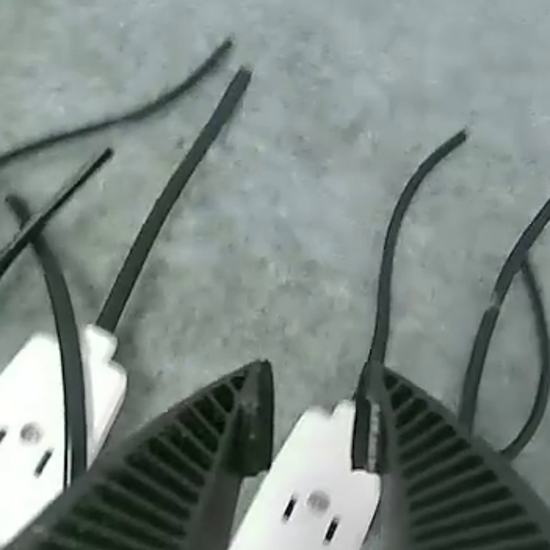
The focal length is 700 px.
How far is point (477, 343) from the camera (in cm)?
24.5
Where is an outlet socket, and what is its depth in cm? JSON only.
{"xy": [306, 524], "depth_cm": 18.4}
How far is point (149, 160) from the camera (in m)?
0.25
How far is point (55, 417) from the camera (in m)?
0.18
